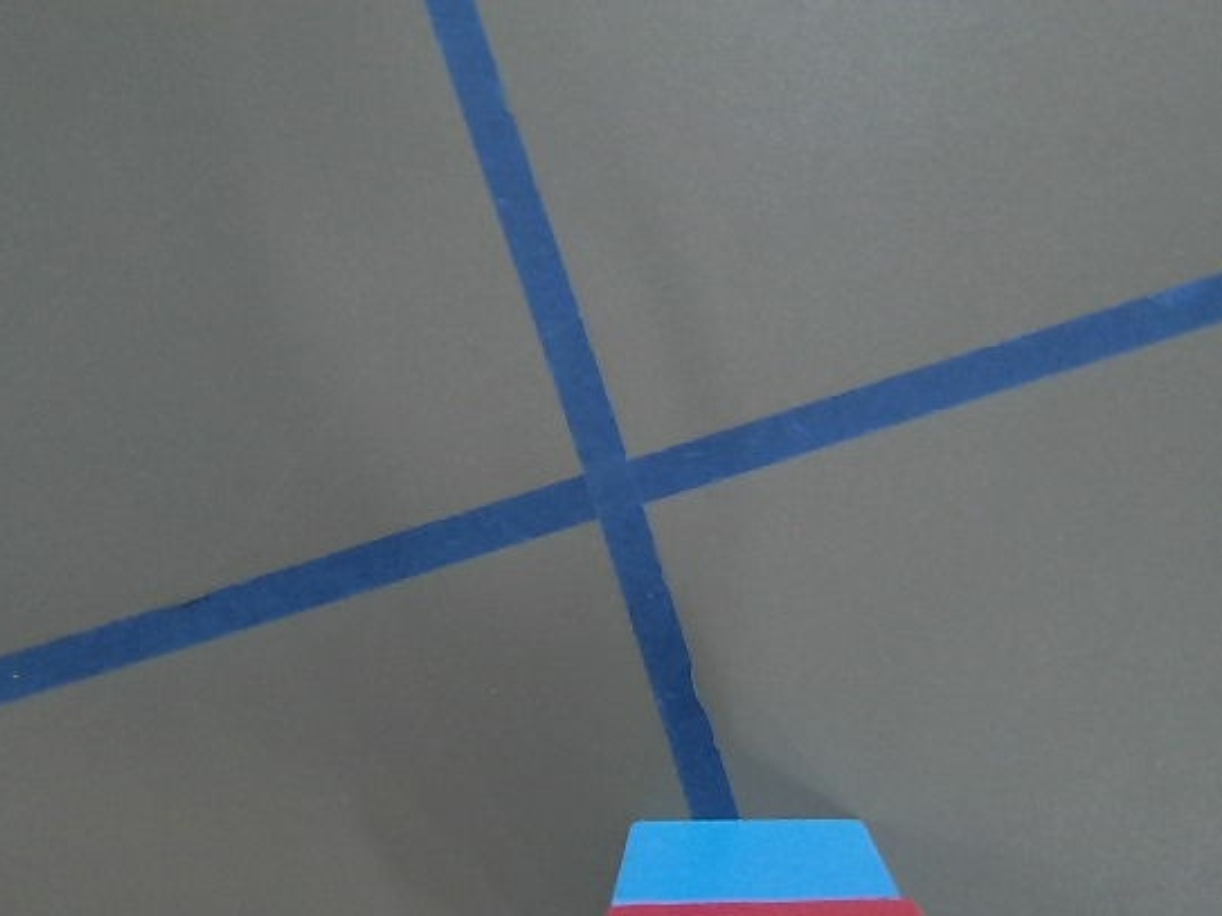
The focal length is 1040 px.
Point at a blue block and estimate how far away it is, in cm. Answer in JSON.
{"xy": [820, 867], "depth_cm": 18.6}
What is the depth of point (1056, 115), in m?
0.221
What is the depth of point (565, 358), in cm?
22.3
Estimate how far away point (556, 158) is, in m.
0.222
